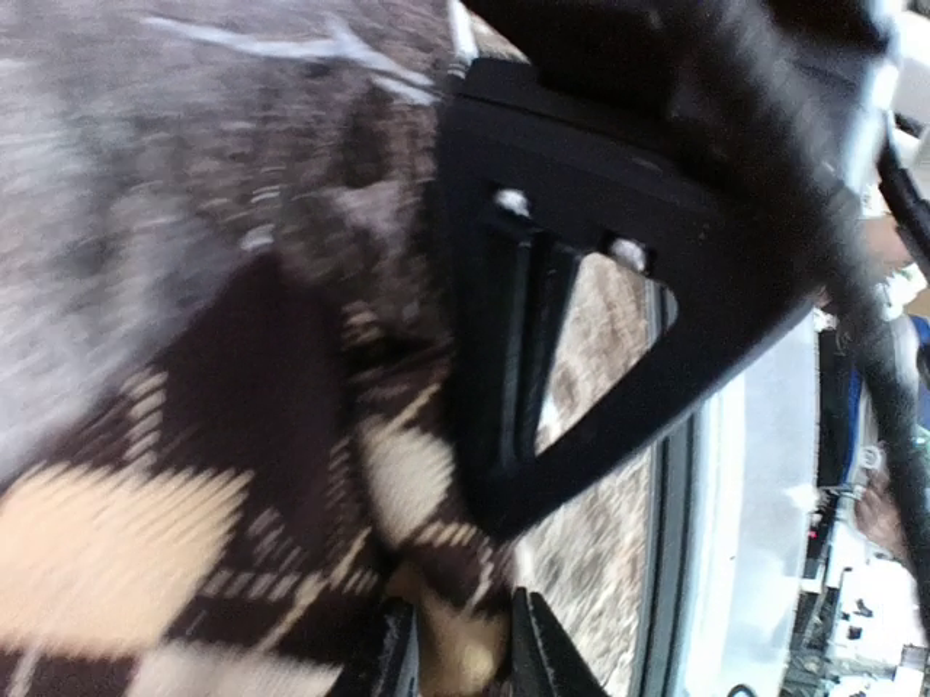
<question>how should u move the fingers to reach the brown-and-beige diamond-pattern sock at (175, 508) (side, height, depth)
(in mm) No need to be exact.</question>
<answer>left: 49 mm, up: 33 mm, back: 8 mm</answer>
